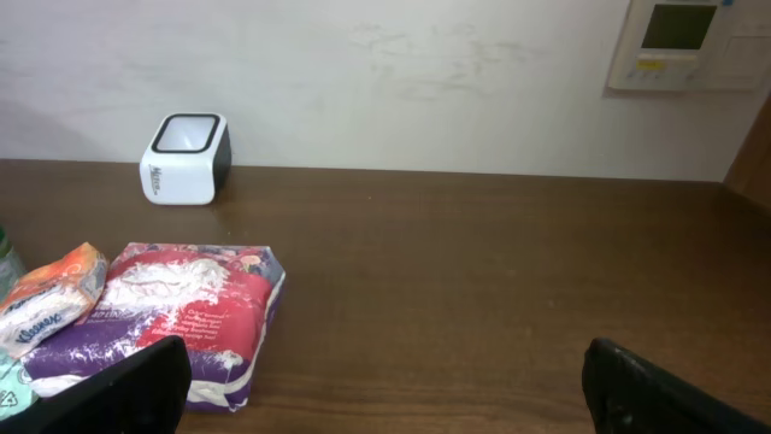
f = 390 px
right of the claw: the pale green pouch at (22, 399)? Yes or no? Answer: No
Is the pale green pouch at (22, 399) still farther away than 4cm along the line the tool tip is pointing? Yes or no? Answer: Yes
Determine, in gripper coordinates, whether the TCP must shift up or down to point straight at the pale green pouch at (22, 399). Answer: Down
